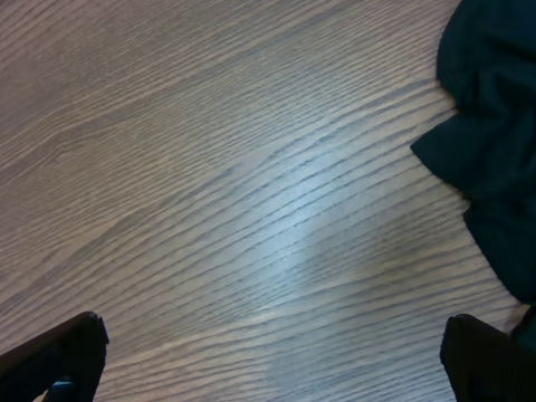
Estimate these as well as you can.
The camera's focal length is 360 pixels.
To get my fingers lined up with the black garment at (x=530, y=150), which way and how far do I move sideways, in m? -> Just about 0.173 m to the right.
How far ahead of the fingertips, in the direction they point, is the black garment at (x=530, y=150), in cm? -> Around 16.5 cm forward.
